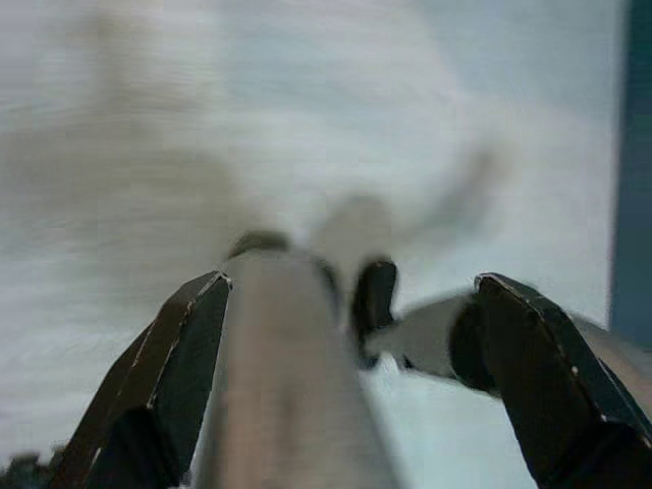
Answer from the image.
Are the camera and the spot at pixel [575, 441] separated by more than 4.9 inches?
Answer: no
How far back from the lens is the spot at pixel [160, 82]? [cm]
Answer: around 50.5 centimetres
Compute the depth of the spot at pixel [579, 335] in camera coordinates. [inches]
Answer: around 3.2 inches
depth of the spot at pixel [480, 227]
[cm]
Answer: around 65.8 centimetres
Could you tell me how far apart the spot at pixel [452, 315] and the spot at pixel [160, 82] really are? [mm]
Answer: around 432 millimetres
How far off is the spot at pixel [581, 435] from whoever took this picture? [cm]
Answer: around 7.0 centimetres
